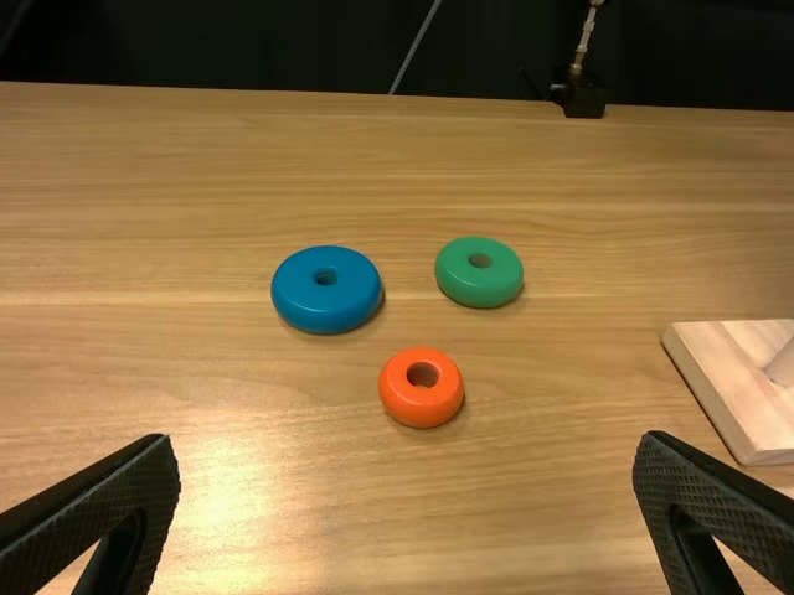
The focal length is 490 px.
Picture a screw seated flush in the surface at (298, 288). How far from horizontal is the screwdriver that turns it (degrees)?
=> 90
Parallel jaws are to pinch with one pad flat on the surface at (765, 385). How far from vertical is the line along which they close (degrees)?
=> 4
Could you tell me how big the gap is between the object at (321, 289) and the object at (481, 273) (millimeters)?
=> 39
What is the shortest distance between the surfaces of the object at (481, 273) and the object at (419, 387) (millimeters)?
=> 58
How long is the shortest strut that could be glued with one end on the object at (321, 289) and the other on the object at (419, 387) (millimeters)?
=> 39
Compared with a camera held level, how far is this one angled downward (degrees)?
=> 43
